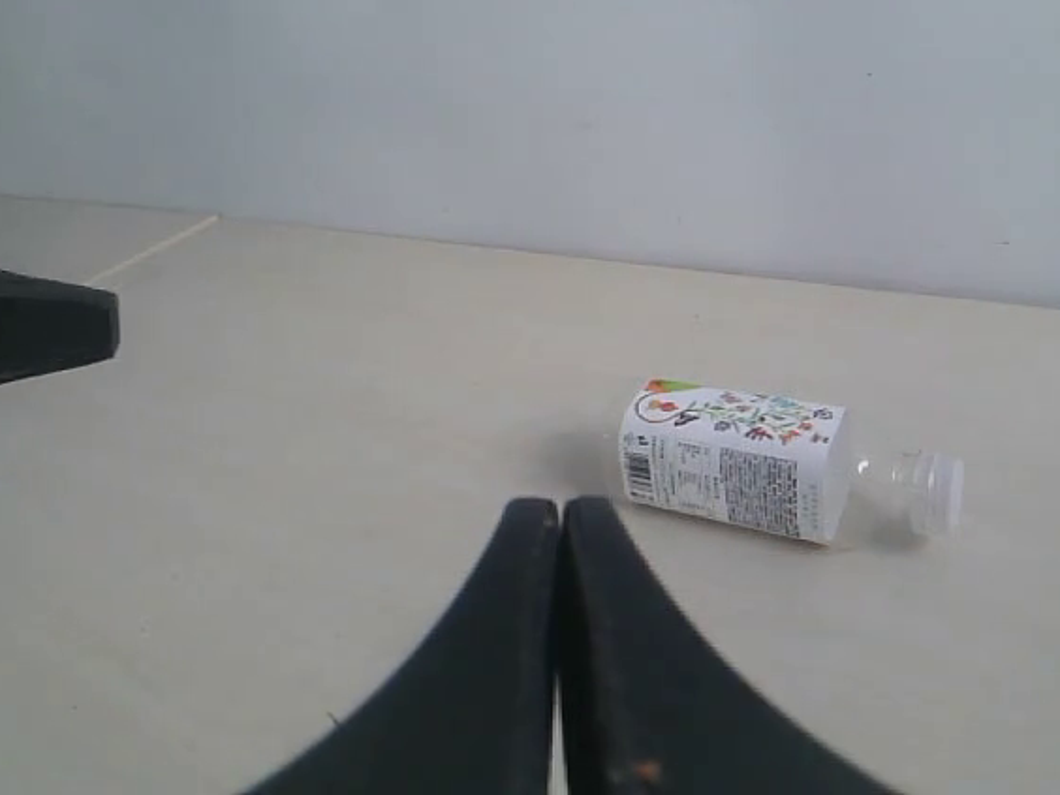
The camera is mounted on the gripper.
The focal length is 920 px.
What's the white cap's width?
0.022 m
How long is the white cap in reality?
0.039 m
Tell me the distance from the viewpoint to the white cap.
0.445 m
